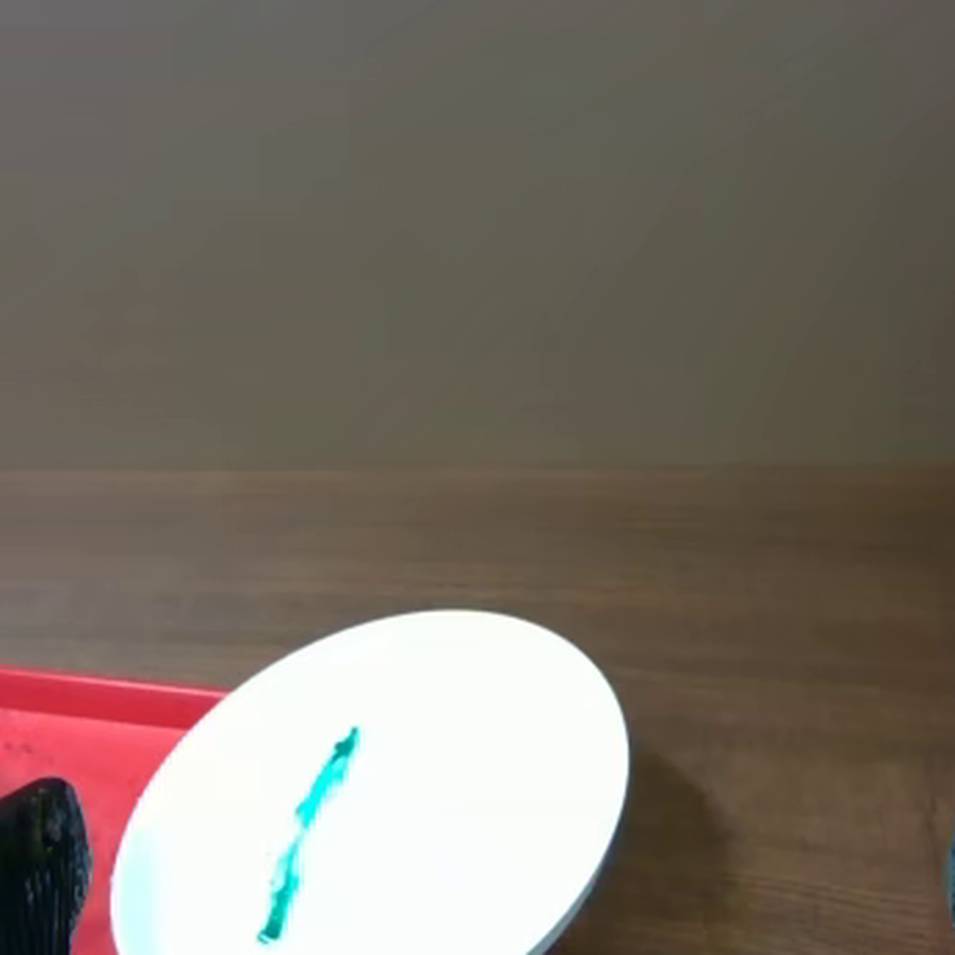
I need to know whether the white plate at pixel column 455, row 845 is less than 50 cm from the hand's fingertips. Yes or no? yes
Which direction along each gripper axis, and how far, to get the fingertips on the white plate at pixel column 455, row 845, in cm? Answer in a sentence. It's 2.3 cm left, 17.0 cm down and 16.2 cm forward in the gripper's frame.
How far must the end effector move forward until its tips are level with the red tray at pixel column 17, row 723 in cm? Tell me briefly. 26.5 cm along the approach axis.
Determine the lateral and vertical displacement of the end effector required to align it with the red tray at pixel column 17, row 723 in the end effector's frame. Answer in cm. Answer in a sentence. To center the red tray at pixel column 17, row 723 on the tool axis, the gripper moves 23.8 cm left and 20.2 cm down.
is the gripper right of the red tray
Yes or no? yes
